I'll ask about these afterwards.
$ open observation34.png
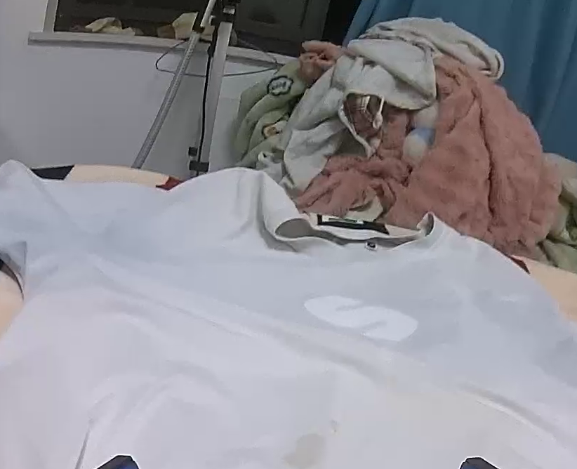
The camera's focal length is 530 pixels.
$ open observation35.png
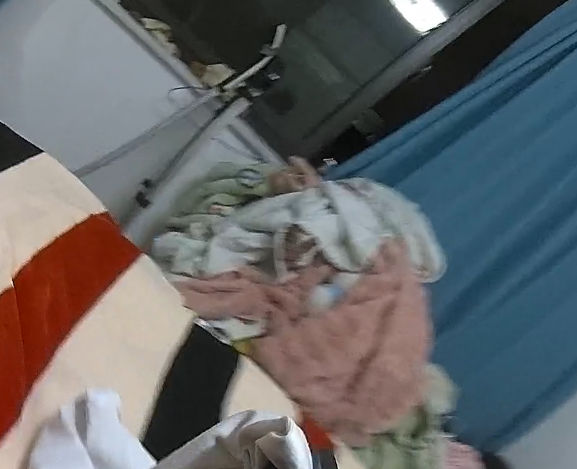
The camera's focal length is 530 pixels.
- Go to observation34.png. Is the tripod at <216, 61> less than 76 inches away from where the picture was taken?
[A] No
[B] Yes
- B
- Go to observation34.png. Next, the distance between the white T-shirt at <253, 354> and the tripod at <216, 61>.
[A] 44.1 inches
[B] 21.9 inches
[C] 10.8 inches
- A
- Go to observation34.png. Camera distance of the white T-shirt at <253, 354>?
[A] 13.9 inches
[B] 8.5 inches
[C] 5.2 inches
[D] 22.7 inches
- A
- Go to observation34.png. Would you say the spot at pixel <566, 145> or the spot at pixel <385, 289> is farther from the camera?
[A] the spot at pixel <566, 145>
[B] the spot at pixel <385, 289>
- A
